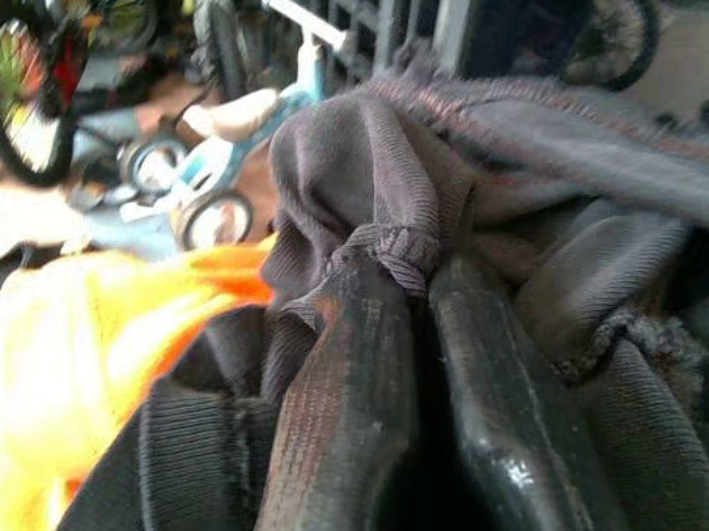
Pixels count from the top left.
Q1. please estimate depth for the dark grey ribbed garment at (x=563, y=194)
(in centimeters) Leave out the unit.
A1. 10.7

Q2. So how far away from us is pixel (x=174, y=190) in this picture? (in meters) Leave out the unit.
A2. 1.222

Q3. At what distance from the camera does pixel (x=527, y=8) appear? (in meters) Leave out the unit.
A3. 0.997

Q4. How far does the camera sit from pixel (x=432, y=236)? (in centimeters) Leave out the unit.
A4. 9.0

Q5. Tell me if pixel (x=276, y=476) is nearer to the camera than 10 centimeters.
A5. yes

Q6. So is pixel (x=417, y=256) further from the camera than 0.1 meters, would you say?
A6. no

